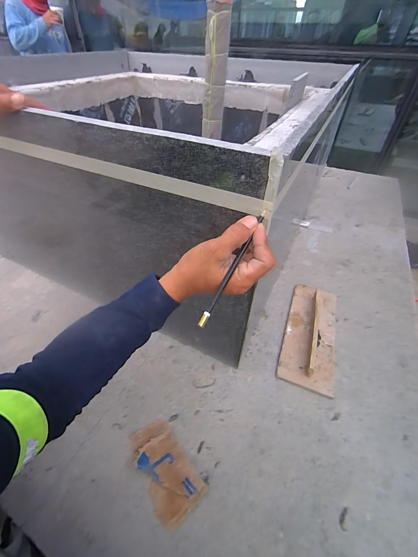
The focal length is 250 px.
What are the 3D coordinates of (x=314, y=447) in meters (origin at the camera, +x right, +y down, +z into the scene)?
(0.214, 0.341, 0.524)

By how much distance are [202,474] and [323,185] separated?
1440 millimetres

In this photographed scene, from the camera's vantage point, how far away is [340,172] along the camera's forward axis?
1.538 meters

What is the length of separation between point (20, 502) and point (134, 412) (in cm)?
22.3

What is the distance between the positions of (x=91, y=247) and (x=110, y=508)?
515mm

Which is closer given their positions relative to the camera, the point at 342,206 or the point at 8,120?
the point at 8,120

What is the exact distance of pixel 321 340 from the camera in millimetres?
683

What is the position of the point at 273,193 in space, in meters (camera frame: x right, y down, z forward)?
(0.079, -0.105, 0.312)

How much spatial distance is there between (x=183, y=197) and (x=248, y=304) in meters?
0.219

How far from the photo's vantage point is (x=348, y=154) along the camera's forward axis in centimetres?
194.3

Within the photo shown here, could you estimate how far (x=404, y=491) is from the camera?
48.3 centimetres

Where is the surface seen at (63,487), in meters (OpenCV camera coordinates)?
(-0.261, 0.376, 0.465)

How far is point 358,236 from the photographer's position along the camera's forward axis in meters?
1.066

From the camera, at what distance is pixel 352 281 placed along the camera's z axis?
86.9cm

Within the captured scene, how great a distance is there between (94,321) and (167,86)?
68.69 inches

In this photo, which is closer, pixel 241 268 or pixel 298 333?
pixel 241 268

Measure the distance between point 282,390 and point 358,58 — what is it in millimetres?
1895

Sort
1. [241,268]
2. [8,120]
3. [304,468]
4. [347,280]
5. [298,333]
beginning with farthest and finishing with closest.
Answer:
[347,280] > [298,333] > [304,468] > [8,120] > [241,268]

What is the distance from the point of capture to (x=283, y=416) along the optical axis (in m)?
0.561

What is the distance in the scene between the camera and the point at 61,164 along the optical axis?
45.1 cm

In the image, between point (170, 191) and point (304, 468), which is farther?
point (304, 468)

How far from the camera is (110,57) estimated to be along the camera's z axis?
167.0 centimetres

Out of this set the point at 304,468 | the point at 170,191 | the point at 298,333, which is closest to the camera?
the point at 170,191
